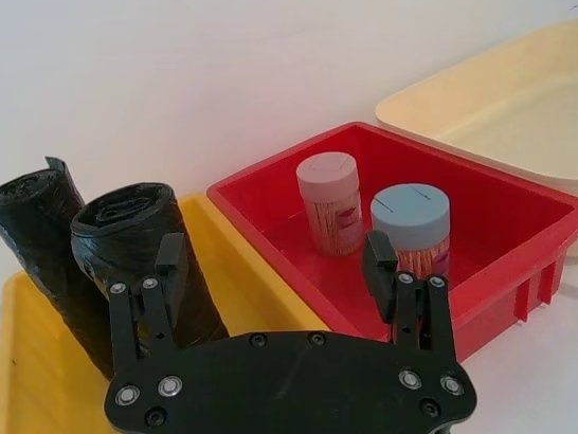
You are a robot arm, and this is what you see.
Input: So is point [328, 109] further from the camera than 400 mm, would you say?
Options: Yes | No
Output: Yes
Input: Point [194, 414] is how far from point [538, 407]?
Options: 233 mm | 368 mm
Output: 233 mm
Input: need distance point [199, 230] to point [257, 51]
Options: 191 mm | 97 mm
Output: 191 mm
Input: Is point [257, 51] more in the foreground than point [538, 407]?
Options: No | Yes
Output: No
